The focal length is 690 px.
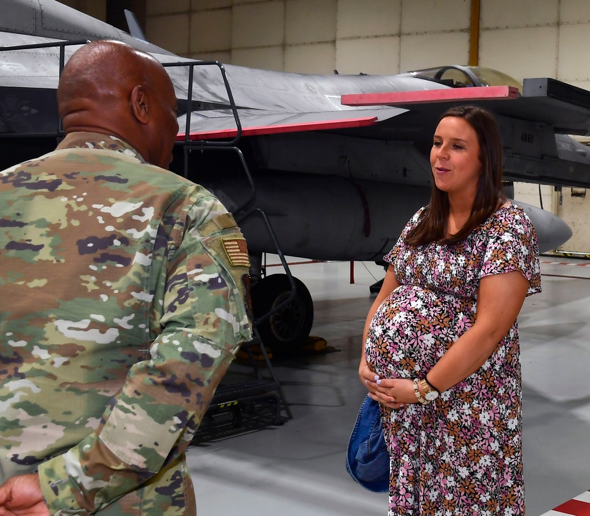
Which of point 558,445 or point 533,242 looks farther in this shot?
point 558,445

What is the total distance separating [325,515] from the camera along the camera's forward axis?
3.29 meters

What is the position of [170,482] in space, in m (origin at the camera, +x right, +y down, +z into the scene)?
(-0.24, 0.43, 1.33)

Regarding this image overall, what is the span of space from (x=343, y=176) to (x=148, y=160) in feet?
15.9

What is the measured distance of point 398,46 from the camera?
17.5 meters

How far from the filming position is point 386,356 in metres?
2.35

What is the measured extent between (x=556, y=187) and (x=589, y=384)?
12.4 feet

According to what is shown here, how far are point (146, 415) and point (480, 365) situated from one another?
4.31ft

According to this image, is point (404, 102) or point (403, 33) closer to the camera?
point (404, 102)

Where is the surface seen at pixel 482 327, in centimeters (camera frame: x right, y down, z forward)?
(58, 22, 216)

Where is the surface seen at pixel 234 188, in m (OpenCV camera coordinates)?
(-0.48, -0.55, 5.52)

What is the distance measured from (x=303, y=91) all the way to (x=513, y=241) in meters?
5.53

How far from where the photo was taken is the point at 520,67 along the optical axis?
16.5m

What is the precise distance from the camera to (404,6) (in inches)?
685

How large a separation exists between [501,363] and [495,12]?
52.7 feet

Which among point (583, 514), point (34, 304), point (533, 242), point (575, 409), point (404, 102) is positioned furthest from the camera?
point (575, 409)

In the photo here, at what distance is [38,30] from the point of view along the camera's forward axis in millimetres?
5832

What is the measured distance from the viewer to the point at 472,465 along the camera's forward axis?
2246 millimetres

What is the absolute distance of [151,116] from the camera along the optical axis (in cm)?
143

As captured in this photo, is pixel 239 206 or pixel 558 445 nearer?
pixel 558 445

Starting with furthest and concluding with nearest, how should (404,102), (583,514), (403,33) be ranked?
1. (403,33)
2. (404,102)
3. (583,514)

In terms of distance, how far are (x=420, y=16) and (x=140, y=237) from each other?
17350 mm

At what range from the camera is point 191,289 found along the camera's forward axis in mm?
1264
